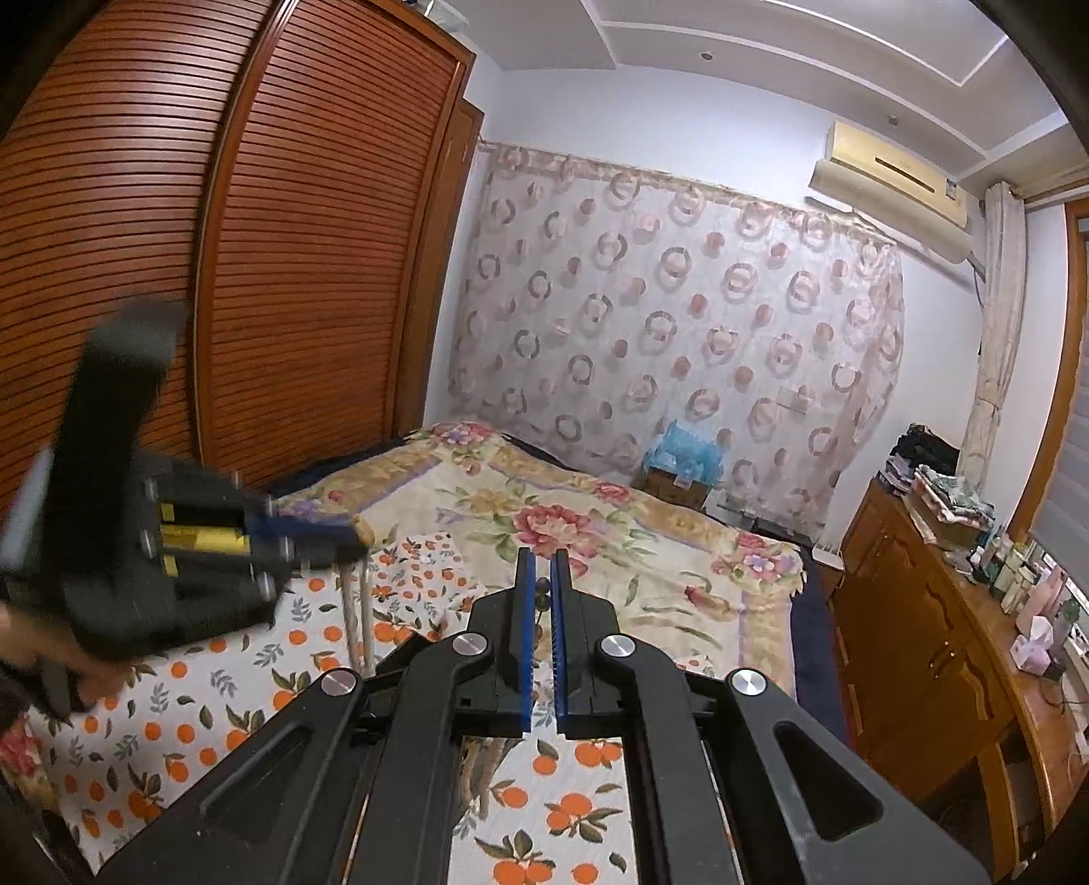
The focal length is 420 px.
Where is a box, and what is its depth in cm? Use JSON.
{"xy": [655, 480], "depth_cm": 188.5}
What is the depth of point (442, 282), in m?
2.123
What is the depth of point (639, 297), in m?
1.888
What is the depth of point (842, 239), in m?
1.388
